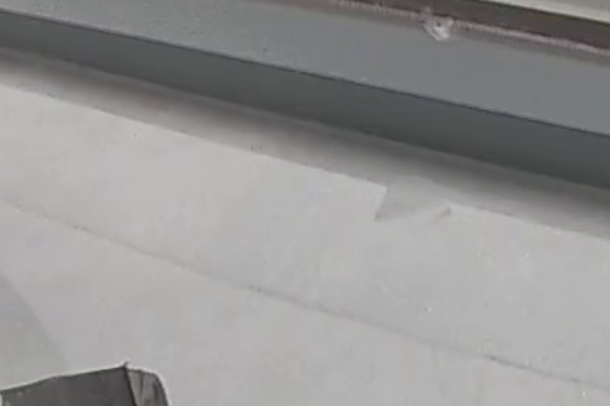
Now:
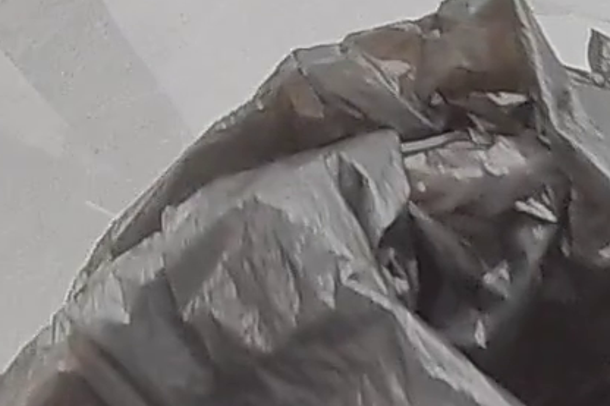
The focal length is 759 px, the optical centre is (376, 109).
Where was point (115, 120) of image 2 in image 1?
out of view
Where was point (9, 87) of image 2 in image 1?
out of view
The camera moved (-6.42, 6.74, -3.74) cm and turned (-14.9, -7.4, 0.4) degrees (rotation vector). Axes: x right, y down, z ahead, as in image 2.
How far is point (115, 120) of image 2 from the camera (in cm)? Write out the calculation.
In image 1: out of view, so can't triangulate
Estimated depth ≈ 43.4 cm
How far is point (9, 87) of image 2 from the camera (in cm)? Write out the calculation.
In image 1: out of view, so can't triangulate
Estimated depth ≈ 46.0 cm
